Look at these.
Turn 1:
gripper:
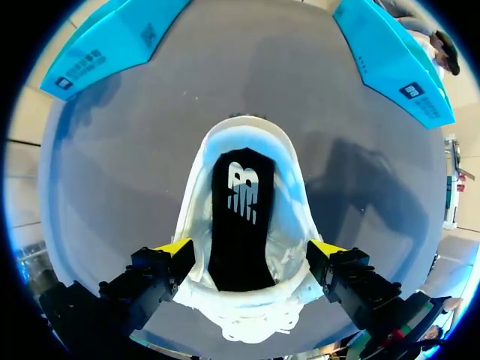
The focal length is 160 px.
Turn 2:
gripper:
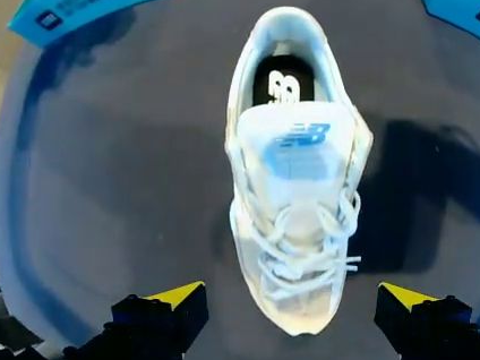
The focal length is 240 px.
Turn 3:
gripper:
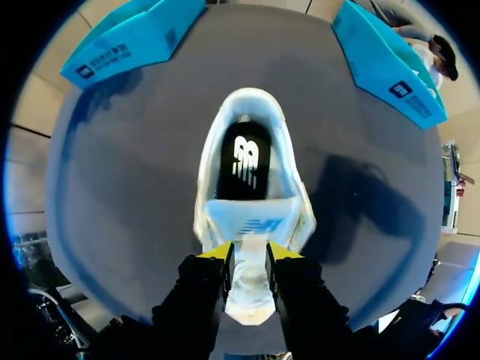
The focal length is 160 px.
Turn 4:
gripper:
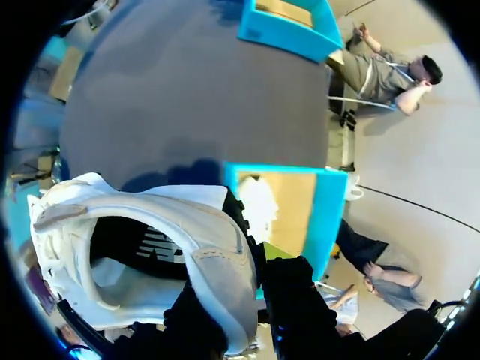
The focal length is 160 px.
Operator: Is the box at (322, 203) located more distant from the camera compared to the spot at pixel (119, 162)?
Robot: Yep
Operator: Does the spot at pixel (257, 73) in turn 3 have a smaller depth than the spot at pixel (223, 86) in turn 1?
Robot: Nope
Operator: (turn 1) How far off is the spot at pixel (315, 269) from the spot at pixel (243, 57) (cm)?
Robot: About 27.7 cm
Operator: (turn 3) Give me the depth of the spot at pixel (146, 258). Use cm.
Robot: About 20.5 cm
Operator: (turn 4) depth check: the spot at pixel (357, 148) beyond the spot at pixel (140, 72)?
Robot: Yep
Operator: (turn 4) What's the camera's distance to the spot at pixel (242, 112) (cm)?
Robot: About 39.5 cm
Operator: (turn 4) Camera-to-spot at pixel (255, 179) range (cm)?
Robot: About 41.2 cm
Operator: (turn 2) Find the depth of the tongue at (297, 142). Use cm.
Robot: About 12.2 cm
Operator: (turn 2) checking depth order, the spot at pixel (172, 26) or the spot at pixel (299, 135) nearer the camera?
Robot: The spot at pixel (299, 135)
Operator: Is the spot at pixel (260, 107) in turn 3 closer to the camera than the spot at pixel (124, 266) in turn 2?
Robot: Yep
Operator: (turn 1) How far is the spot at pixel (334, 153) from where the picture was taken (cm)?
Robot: About 20.1 cm
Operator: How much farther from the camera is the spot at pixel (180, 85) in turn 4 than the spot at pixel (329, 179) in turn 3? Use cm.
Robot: 10.0 cm
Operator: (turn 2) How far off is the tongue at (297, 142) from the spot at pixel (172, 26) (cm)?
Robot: About 28.8 cm
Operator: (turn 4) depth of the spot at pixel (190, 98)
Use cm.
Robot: About 34.8 cm
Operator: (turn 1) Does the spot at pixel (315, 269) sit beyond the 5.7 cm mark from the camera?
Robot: Yep
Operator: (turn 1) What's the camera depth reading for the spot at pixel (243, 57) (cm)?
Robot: About 18.7 cm
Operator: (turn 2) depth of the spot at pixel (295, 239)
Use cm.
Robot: About 14.7 cm
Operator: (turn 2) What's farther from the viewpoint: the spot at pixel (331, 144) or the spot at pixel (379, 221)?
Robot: The spot at pixel (379, 221)
